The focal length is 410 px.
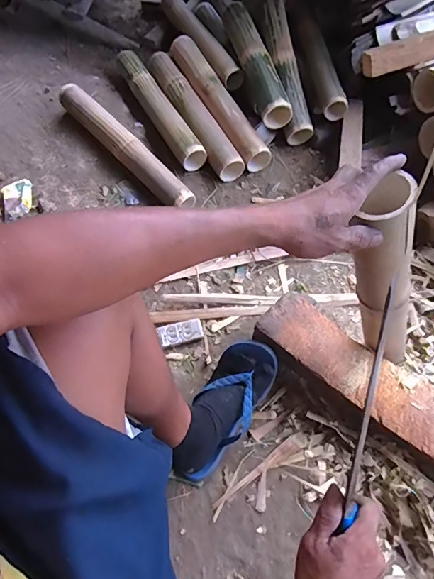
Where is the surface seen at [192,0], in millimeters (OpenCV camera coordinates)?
(-89, -1049, 1490)

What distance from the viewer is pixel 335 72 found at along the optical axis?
45.62 inches

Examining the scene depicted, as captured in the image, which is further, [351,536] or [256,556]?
[256,556]

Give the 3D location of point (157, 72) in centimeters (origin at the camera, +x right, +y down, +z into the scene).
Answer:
(-17.6, -63.7, 120.8)

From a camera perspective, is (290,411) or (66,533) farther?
(290,411)

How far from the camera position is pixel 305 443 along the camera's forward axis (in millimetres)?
719

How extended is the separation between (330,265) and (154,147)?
57.6 cm

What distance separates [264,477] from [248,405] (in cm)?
12.6

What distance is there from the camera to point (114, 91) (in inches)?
48.68

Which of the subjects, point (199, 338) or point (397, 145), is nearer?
point (199, 338)

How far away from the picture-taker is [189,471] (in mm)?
686

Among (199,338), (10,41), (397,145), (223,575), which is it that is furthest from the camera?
(10,41)

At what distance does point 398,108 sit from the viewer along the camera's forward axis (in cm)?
106.9

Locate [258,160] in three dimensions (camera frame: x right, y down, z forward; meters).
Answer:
(0.108, -0.337, 1.069)

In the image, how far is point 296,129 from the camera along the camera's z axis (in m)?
1.10

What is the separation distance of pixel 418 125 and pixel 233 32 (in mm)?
620

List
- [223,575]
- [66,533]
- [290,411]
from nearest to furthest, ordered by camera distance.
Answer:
[66,533] → [223,575] → [290,411]

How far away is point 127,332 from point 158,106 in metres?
0.90

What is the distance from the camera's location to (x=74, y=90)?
3.562 feet

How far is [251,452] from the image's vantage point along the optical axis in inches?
28.20

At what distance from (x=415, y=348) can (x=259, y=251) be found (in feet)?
1.25

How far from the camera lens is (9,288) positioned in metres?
0.28

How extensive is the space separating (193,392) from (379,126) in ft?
2.83
